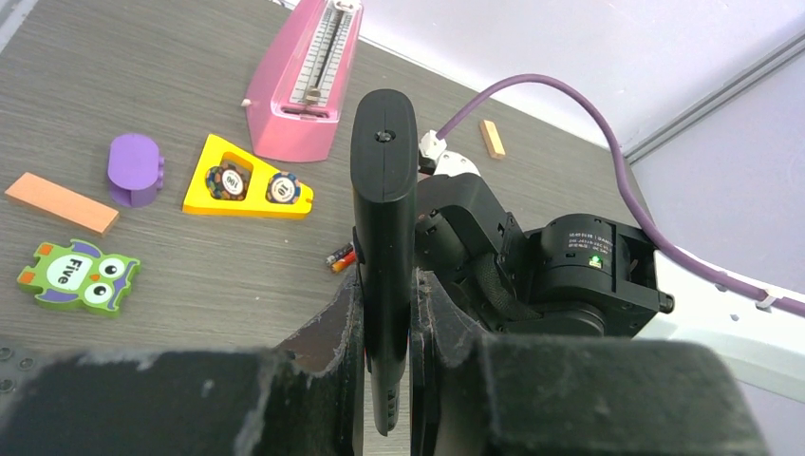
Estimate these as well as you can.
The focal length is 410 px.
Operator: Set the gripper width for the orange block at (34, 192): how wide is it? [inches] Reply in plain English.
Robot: To grasp the orange block at (34, 192), the gripper must open about 1.0 inches.
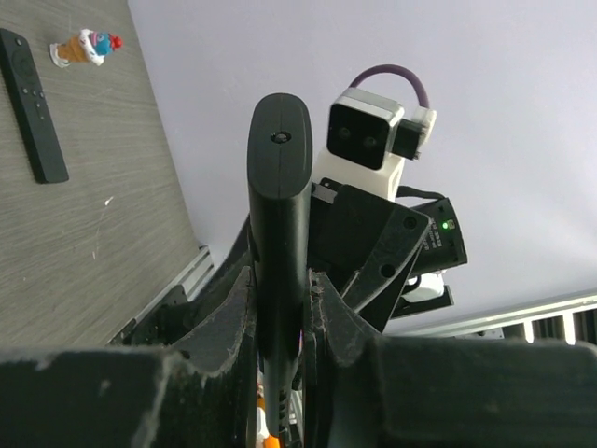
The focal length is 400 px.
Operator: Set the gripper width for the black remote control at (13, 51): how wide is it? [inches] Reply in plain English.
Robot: To grasp the black remote control at (13, 51), the gripper must open about 1.3 inches.
